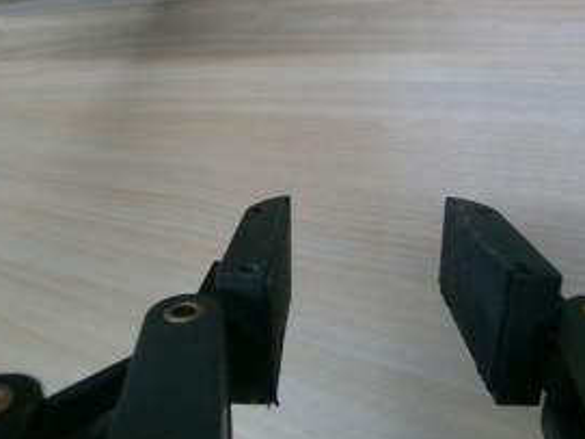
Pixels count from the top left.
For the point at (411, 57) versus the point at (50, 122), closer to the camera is the point at (411, 57).
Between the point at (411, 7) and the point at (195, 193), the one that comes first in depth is the point at (411, 7).
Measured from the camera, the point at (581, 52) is 0.136 m away.
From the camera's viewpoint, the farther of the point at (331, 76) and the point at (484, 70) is the point at (331, 76).
